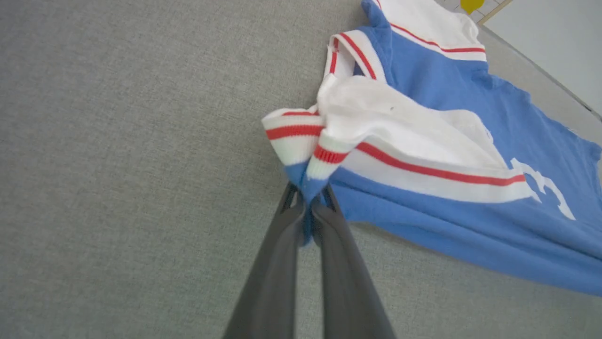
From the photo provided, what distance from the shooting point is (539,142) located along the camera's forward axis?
10.86 inches

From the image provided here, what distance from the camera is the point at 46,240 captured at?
0.422 feet

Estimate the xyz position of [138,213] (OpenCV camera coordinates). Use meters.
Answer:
(-0.103, 0.034, 0.144)

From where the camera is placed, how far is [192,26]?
0.599 ft

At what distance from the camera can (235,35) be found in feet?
0.623

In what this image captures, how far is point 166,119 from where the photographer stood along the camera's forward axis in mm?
160

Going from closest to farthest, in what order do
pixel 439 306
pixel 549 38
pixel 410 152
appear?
pixel 410 152 < pixel 439 306 < pixel 549 38

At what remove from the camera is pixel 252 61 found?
0.616ft

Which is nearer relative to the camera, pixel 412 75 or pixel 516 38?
pixel 412 75

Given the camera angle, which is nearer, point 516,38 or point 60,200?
point 60,200

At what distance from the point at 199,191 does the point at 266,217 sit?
49 mm

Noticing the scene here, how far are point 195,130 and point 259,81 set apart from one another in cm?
6.3

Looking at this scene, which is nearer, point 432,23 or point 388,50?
point 388,50

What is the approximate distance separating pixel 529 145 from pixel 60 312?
18.08 inches

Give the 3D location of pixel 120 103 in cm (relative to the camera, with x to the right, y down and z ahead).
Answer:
(-12.3, -3.9, 15.5)

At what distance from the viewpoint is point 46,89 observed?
14.6cm

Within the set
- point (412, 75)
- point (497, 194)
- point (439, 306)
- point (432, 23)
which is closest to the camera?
point (497, 194)

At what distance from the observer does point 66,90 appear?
0.149 meters

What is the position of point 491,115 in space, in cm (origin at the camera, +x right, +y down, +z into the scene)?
(22.2, -5.3, 25.9)

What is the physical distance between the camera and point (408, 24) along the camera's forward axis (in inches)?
9.77

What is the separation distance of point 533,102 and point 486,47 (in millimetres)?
103

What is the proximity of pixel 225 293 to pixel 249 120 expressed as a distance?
122 mm

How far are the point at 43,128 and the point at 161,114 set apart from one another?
7.2cm
